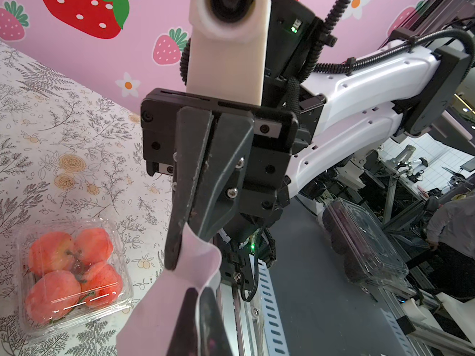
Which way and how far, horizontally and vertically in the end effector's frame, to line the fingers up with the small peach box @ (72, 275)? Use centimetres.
Left by 12.3 centimetres, down by 10.8 centimetres.
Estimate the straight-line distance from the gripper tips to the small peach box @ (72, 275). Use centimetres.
Around 19.0 centimetres.
